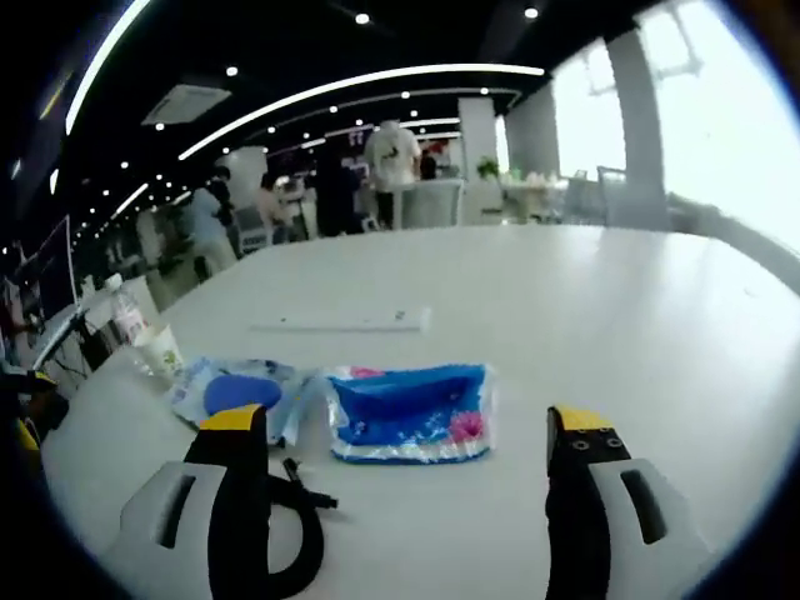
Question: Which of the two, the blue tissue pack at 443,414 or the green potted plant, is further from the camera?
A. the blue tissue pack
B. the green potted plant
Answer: B.

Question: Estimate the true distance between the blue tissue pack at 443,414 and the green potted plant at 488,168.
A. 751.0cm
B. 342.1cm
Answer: B.

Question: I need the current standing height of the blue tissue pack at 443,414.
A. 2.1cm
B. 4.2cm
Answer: B.

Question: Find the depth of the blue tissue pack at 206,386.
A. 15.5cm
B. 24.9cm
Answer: B.

